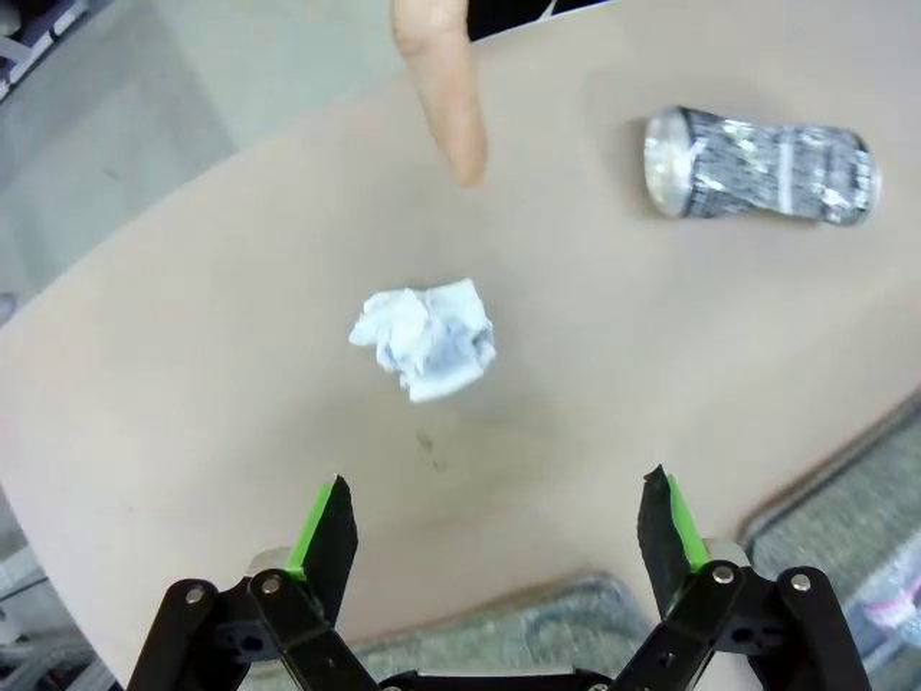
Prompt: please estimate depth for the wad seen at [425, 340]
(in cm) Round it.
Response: approx. 22 cm

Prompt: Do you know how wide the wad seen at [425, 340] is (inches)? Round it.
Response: approx. 2 in

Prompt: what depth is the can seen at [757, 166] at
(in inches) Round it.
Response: approx. 7 in

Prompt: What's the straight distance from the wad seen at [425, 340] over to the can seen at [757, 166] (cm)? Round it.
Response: approx. 16 cm

